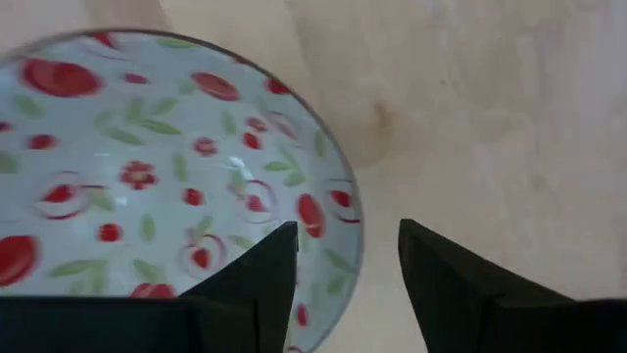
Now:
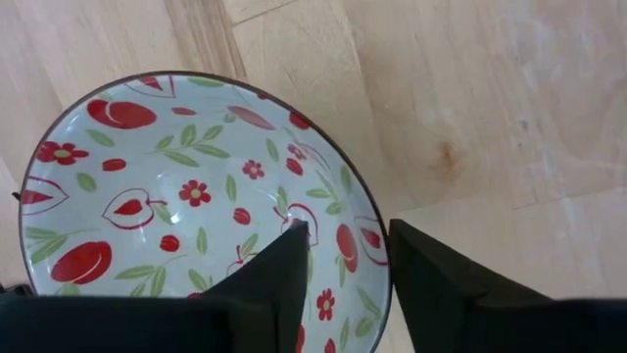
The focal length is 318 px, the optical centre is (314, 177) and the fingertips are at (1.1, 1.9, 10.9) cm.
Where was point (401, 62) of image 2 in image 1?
[333, 25]
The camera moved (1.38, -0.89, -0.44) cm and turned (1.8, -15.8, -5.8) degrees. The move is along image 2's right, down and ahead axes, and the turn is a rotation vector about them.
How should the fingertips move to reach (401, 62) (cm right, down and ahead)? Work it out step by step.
Match in image 1: (333, 25)
Lens distortion: small
Without the rotation = (333, 25) rotated by (-1.8, 15.8, 5.8) degrees = (440, 35)
Parallax in x = 440 - 401 = 39 px
Pixels from centre = 440 - 314 = 126 px
Depth = (focal length * move right - pixels from centre * move ahead) / parallax = (318 * 1.38 - 126 * (-0.44)) / 39 = (438.84 - (-55.44)) / 39 = 494.28 / 39 = 12.7 cm
Right of the camera = (x - centre x) * depth / focal length = (401 - 314) * 12.7 / 318 = 3.5 cm
Down from the camera = (y - centre y) * depth / focal length = (62 - 177) * 12.7 / 318 = -4.6 cm
From the fingertips = (right, down, depth) - fingertips = (3.5, -4.6, 12.7) - (1.1, 1.9, 10.9) = (2.4, -6.5, 1.8) cm
Is that point where the fingertips would close? no
